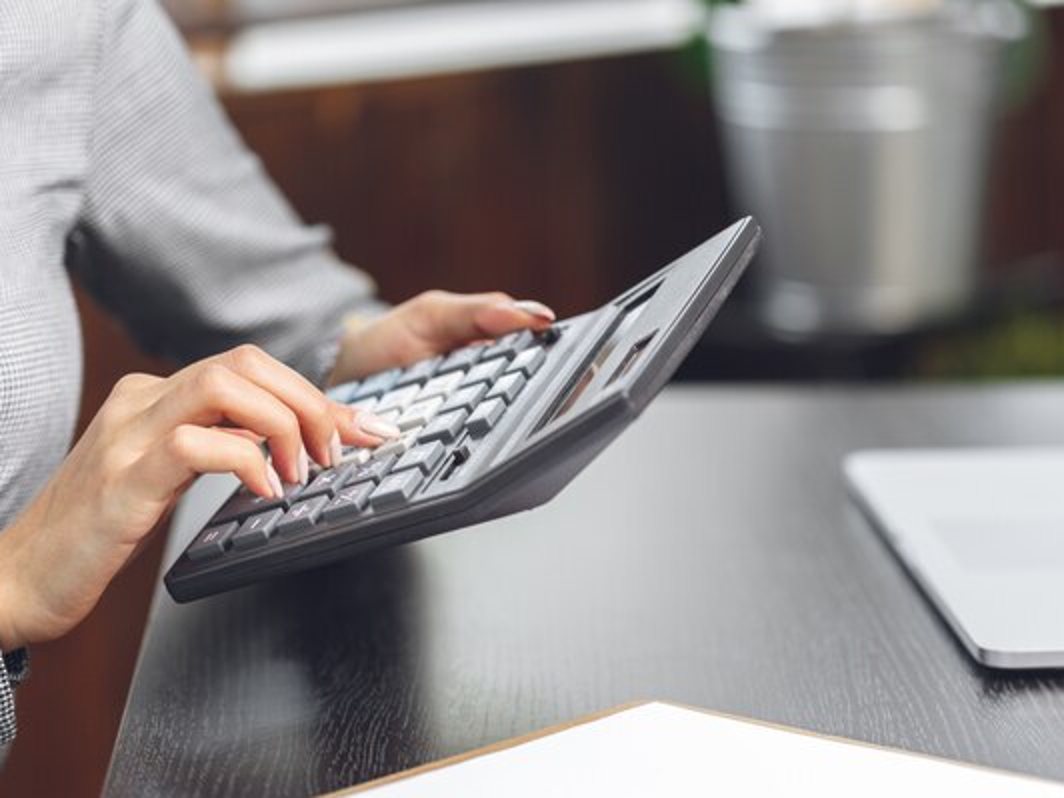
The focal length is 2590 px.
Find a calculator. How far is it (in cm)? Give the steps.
Position in the image: (473, 431)
Opposite edges: (173, 595), (757, 243)
Span in the image = sqrt((757 - 173)^2 + (595 - 243)^2) = 682 px
Real span ≈ 19.5 cm
Distance from the camera = focal length * real span / span in the image = 2590 * 19.5 / 682 = 74.1 cm
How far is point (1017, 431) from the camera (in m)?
1.007
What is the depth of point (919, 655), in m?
0.780
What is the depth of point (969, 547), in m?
0.854
